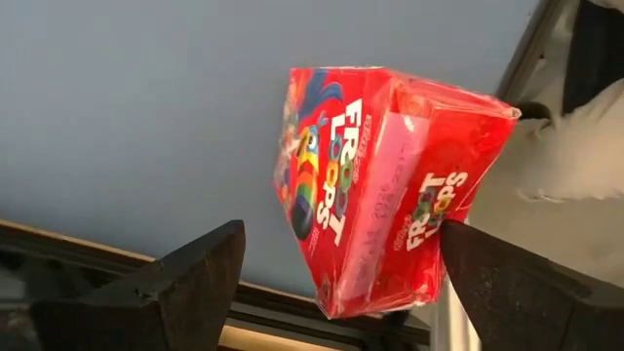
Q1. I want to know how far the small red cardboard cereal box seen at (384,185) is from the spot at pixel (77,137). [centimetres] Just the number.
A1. 18.3

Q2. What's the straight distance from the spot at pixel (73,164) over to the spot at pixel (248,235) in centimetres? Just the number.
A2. 11.1

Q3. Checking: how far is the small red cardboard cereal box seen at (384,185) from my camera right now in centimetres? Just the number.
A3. 8.5

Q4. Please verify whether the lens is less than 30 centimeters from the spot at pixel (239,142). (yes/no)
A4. yes

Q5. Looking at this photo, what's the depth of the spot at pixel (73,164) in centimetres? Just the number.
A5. 18.4

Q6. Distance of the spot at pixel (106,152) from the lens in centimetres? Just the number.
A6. 18.4

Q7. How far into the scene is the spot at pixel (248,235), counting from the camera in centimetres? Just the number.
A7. 20.8

